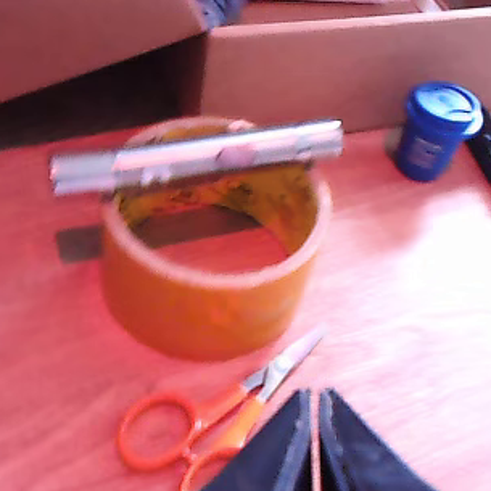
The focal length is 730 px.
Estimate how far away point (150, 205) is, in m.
0.315
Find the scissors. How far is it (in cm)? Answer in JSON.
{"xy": [205, 414], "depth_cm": 26.2}
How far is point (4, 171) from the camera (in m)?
0.320
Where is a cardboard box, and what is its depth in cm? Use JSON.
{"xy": [298, 60], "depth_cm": 32.4}
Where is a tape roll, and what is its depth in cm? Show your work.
Position in the image: (190, 313)
Endpoints: (103, 286), (316, 251)
Span in pixels = √((316 - 103)² + (286 - 251)²) = 216 px
Actual span ≈ 8.2 cm
Distance from the camera = focal length × actual span / span in pixels = 730 × 8.2 / 216 = 27.7 cm
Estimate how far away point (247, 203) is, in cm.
32.8
